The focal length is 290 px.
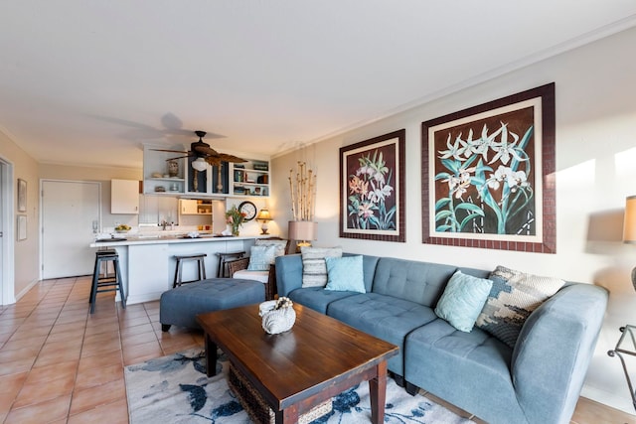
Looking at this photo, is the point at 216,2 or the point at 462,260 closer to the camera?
the point at 216,2

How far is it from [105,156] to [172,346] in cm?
443

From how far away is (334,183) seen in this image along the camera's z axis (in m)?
4.14

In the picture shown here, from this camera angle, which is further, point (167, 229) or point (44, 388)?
point (167, 229)

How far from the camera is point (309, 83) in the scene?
8.71 ft

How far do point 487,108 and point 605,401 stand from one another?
225 centimetres

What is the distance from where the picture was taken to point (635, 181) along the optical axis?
1.80m

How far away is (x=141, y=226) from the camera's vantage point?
675 cm

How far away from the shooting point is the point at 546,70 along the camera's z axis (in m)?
2.19

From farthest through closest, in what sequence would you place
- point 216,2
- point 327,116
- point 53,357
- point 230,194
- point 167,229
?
point 167,229 > point 230,194 > point 327,116 > point 53,357 > point 216,2

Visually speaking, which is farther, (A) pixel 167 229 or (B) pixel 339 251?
(A) pixel 167 229

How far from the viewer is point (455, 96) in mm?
2748

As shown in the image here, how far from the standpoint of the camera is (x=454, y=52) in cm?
216

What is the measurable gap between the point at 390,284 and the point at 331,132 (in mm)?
2274

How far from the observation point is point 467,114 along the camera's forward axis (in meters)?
2.64

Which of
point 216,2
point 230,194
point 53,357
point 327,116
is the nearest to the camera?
point 216,2

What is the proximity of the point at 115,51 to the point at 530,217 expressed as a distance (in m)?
3.33

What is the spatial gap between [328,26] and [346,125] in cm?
202

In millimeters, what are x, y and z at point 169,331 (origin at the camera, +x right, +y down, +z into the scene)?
(-1573, 1262, 3076)

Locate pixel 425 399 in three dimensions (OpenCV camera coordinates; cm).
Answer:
(72, 125, 194)

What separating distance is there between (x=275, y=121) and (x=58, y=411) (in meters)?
3.24

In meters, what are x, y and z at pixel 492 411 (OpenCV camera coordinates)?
(0.95, 1.09, 1.58)

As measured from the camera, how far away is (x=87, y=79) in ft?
8.25
